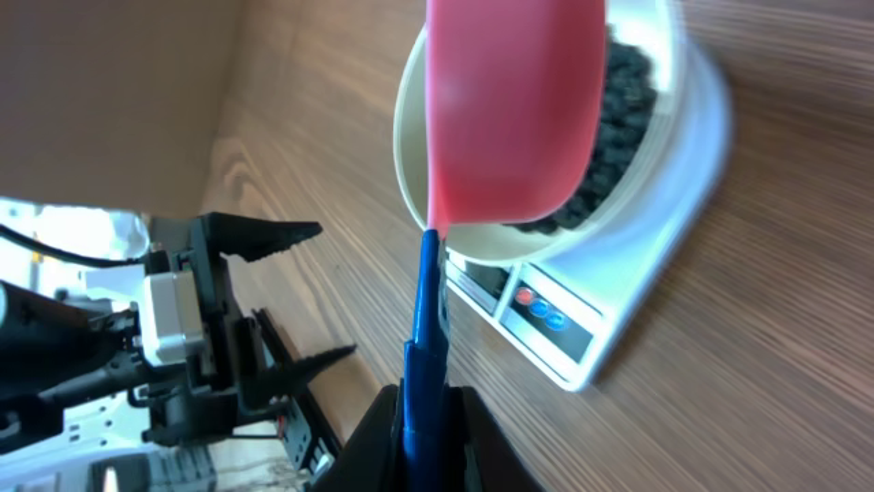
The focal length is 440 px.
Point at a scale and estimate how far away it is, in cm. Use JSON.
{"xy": [560, 302], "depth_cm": 28.7}
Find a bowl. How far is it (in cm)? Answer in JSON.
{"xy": [645, 21], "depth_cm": 22.0}
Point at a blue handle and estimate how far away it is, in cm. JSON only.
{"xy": [426, 349], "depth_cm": 7.6}
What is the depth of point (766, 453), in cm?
22.2
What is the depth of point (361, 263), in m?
0.49
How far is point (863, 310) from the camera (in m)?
0.20
